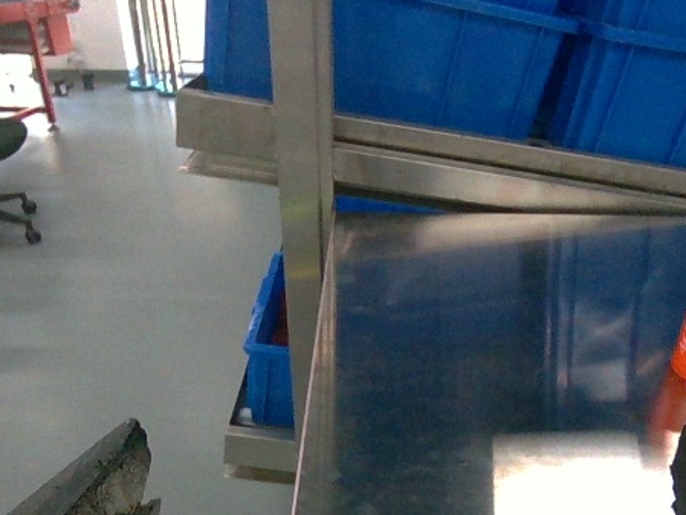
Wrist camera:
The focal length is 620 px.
Point [482, 35] appears at a camera distance of eighty centimetres.
The distance from the camera to point [390, 387] comes out to forty-four centimetres.
In terms of distance to the camera, between point [508, 173] and point [341, 503] the larger belongs to point [508, 173].
The depth at point [550, 109] is ninety centimetres.
The distance from the camera to point [460, 191] comes out to seventy-six centimetres.
The range from the camera to point [365, 34] is eighty centimetres.
Straight-line distance, point [341, 503] to point [550, 109]: seventy-two centimetres.
